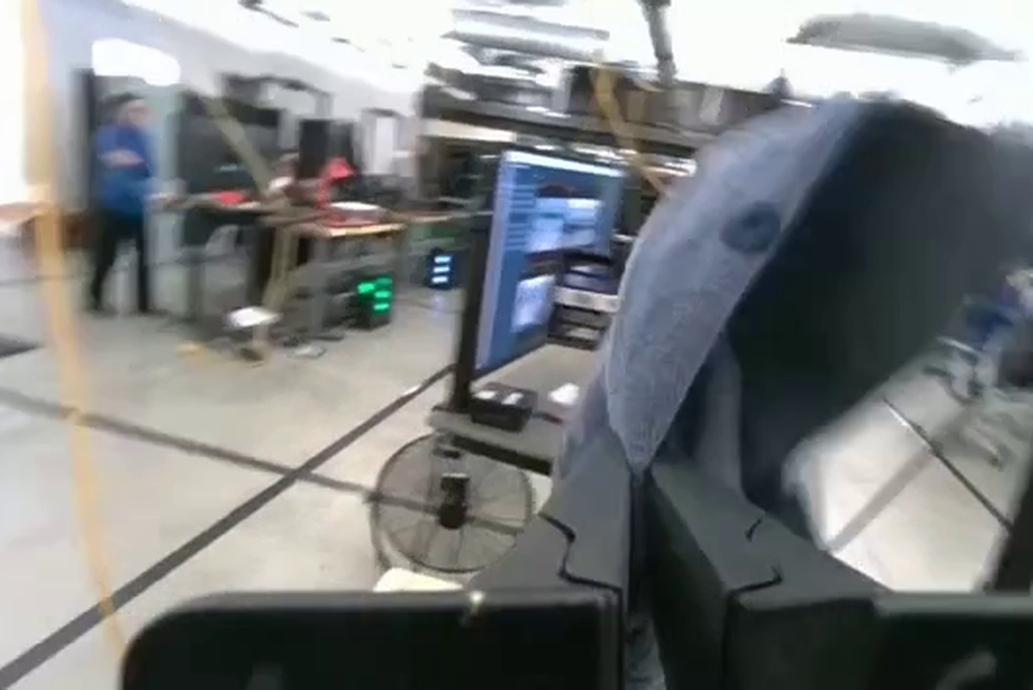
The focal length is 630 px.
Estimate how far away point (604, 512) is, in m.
0.075
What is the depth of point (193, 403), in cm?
344.4
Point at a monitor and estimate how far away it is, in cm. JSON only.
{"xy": [556, 193], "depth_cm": 130.2}
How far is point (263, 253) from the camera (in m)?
4.528
